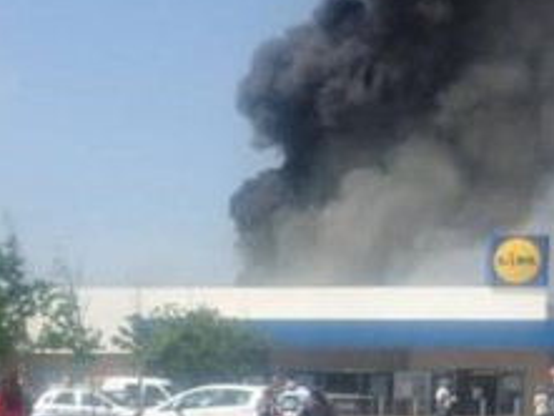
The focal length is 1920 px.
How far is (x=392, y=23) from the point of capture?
219 ft

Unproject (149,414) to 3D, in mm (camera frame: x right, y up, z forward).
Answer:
(-2631, -4266, 39783)

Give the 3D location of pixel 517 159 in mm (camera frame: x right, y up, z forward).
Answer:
(9005, 1832, 71501)

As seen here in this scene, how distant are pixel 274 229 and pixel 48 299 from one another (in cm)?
4163

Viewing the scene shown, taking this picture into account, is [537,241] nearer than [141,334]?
No

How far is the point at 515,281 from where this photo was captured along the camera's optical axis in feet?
248

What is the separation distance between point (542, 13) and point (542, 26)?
17.7 inches

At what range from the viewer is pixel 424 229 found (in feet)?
249

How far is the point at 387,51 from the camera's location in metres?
67.3

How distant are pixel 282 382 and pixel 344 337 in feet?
119

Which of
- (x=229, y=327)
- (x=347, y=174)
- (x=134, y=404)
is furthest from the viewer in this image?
(x=347, y=174)

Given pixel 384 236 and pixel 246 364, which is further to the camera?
pixel 384 236

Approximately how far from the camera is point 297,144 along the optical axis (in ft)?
241

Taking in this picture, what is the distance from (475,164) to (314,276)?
11.1 m

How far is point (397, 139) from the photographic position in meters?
71.2

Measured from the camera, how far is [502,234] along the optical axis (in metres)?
75.5

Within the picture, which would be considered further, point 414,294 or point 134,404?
point 414,294

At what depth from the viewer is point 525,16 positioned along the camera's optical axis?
68.7m

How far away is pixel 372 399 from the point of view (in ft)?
262

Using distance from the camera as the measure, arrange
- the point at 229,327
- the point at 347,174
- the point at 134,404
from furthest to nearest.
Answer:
the point at 347,174 → the point at 229,327 → the point at 134,404

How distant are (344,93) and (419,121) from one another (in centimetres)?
381

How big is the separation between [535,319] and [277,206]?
11298 mm

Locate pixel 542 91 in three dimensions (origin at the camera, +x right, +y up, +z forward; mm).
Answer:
(9623, 4226, 69156)
